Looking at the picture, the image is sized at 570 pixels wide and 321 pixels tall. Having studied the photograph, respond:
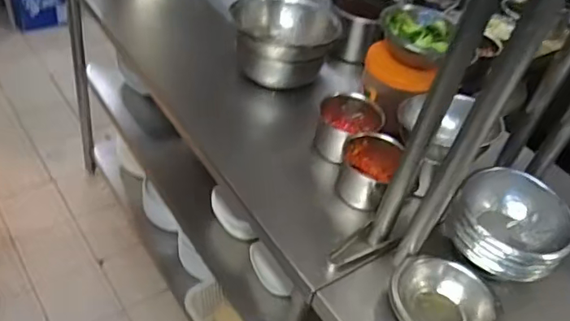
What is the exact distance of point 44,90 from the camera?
2231mm

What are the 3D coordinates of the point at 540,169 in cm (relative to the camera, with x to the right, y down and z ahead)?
(43.3, 1.5, 92.2)

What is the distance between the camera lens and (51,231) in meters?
1.77

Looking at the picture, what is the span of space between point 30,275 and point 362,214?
120.1cm

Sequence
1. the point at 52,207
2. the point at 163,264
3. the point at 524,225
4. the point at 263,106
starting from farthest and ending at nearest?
the point at 52,207, the point at 163,264, the point at 263,106, the point at 524,225

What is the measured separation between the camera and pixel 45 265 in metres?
1.68

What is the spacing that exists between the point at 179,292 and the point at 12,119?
3.490 ft

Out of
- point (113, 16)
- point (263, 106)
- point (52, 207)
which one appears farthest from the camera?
point (52, 207)

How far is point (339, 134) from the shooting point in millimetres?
960

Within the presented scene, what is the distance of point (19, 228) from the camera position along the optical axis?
69.28 inches

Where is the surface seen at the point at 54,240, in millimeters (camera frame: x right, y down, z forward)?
(-763, 264, 1744)

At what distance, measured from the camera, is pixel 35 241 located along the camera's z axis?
1735 mm

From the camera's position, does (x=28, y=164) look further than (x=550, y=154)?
Yes

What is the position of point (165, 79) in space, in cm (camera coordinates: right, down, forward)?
(-33.5, -22.8, 148.2)

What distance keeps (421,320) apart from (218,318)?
79.2cm

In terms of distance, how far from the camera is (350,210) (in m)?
0.95

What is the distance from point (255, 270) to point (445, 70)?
699 mm

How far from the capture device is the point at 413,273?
0.77 meters

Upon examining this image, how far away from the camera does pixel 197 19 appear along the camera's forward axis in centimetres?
147.6

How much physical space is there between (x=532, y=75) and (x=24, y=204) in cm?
162.9

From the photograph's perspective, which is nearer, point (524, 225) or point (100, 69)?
point (524, 225)

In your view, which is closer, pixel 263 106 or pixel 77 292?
pixel 263 106

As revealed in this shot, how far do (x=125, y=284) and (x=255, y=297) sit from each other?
0.61 metres
